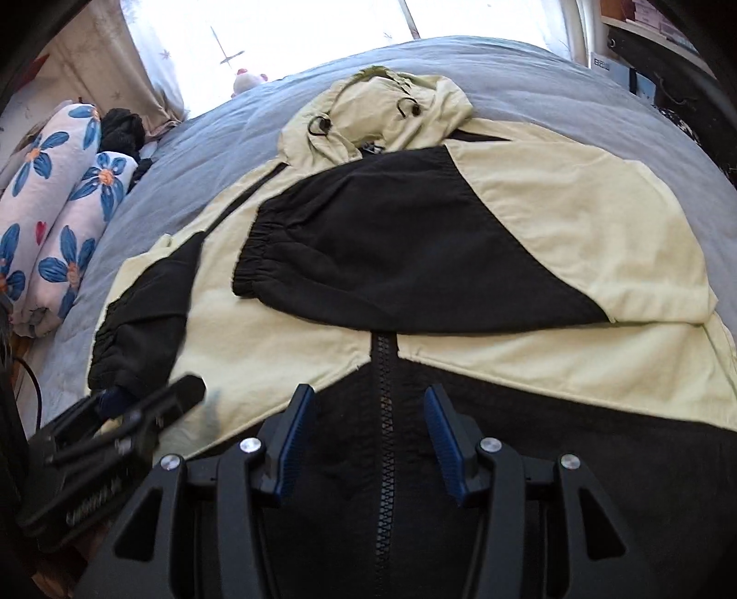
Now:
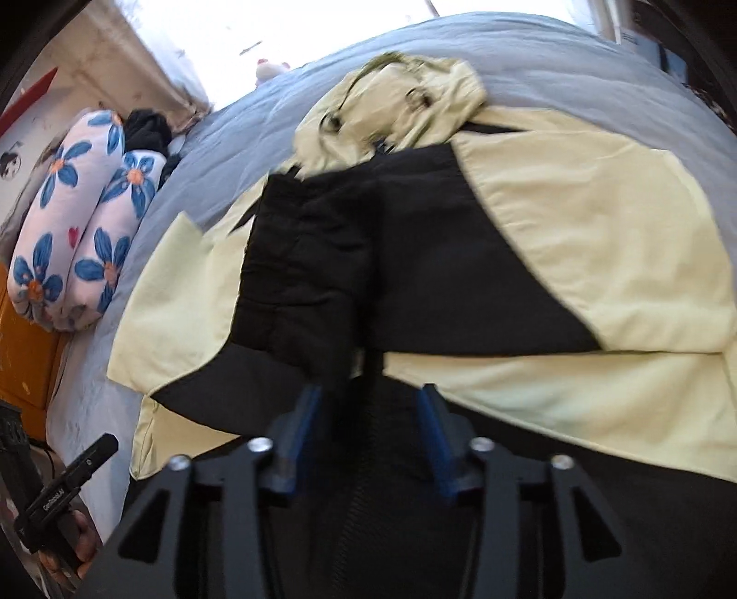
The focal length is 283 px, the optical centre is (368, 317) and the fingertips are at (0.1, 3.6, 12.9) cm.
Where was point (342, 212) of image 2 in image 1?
[340, 201]
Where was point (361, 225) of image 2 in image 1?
[360, 214]
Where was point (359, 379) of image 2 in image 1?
[370, 364]
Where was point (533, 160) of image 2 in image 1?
[520, 164]
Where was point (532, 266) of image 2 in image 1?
[531, 252]
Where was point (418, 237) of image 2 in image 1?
[420, 225]
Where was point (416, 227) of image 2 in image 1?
[418, 217]
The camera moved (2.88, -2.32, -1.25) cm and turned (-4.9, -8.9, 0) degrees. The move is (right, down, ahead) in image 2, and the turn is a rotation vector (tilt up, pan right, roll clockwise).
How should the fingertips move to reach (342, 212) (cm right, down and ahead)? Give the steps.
Same point in image 1: (340, 201)
Lens distortion: small
Without the rotation = (340, 201) rotated by (4.9, 8.9, 0) degrees = (384, 172)
Shift in x = 384 − 342 = 42 px
Pixels from centre = 384 − 368 = 16 px
Depth = (focal length × move right − pixels from centre × move ahead) / shift = (283 × 2.88 − 16 × (-1.25)) / 42 = (815.04 − (-20)) / 42 = 835.04 / 42 = 19.9 cm
Right of the camera ≈ -2.0 cm
Down from the camera ≈ -7.8 cm
From the fingertips = (right, down, depth) − fingertips = (-2.0, -7.8, 19.9) − (0.1, 3.6, 12.9) = (-2.1, -11.4, 7.0) cm
Between the fingers? no
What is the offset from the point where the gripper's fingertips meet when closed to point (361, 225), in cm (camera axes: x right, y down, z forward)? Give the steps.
Same point in image 1: (360, 214)
Lens distortion: small
Without the rotation = (360, 214) rotated by (4.9, 8.9, 0) degrees = (405, 185)
Shift in x = 405 − 361 = 44 px
Pixels from centre = 405 − 368 = 37 px
Depth = (focal length × move right − pixels from centre × move ahead) / shift = (283 × 2.88 − 37 × (-1.25)) / 44 = (815.04 − (-46.25)) / 44 = 861.29 / 44 = 19.6 cm
Right of the camera ≈ -0.5 cm
Down from the camera ≈ -6.6 cm
From the fingertips = (right, down, depth) − fingertips = (-0.5, -6.6, 19.6) − (0.1, 3.6, 12.9) = (-0.6, -10.2, 6.7) cm
Between the fingers? no
